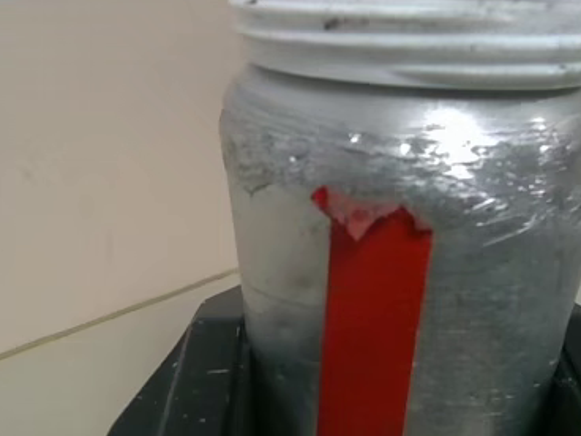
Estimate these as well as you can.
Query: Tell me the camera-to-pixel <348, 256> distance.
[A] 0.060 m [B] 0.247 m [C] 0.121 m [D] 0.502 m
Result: [A]
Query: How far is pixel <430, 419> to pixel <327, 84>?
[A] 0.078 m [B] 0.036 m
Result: [B]
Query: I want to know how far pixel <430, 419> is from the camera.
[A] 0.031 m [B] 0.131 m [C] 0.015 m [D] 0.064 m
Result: [D]
